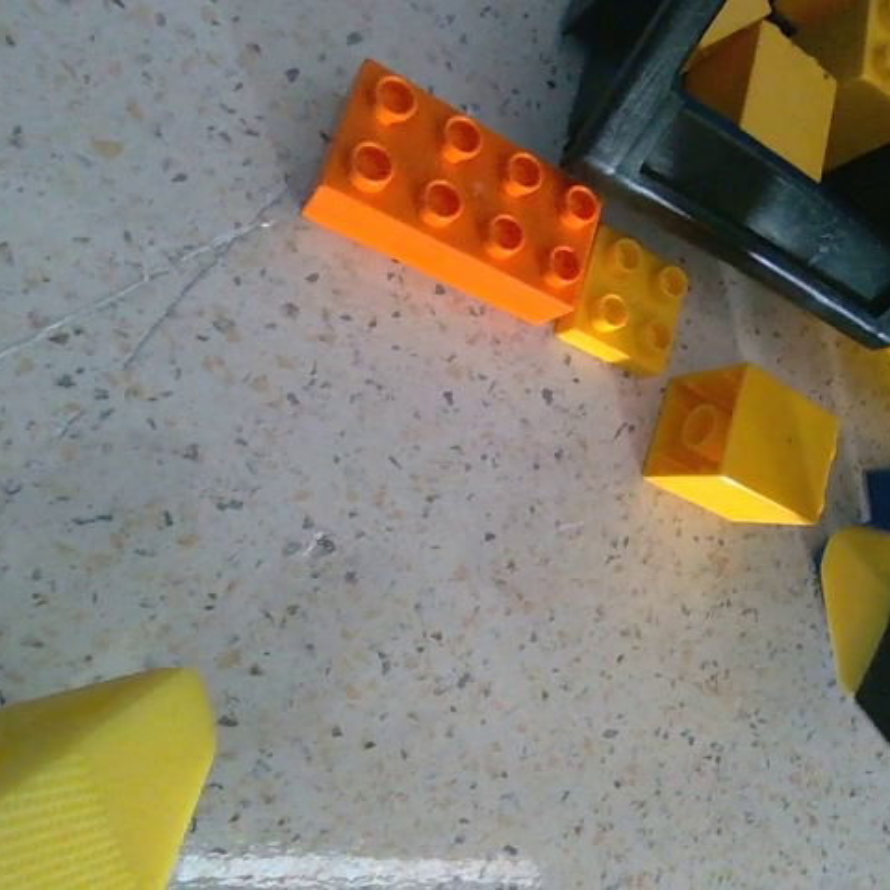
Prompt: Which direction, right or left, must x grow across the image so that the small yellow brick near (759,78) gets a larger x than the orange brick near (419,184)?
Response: Right.

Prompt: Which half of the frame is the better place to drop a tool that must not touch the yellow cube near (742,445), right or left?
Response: Left.

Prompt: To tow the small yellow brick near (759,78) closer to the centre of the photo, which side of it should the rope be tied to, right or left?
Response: Left.

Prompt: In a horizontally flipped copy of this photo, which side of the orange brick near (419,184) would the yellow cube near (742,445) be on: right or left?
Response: Left.

